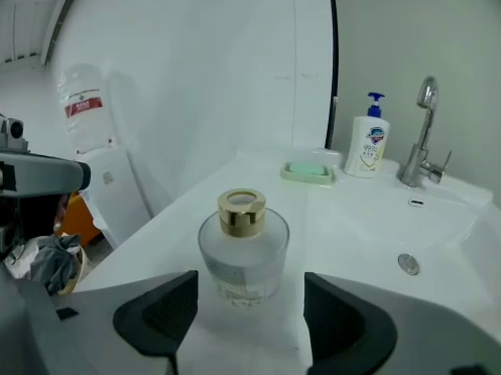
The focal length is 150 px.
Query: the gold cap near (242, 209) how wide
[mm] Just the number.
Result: 29
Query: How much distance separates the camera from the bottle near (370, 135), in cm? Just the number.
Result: 27.2
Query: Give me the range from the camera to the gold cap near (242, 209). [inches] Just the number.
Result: 3.6
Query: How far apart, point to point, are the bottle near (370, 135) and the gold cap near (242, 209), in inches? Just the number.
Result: 14.2
